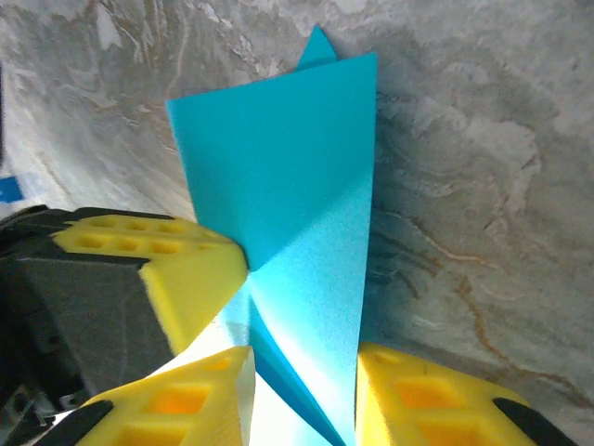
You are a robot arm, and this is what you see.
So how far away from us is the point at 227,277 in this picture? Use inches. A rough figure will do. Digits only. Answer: 5
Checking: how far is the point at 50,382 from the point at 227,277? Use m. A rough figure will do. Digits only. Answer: 0.07
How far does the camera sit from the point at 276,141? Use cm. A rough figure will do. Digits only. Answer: 10
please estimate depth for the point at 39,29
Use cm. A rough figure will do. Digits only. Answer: 21
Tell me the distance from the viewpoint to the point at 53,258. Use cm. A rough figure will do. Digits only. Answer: 11
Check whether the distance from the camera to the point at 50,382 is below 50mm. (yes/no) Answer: no
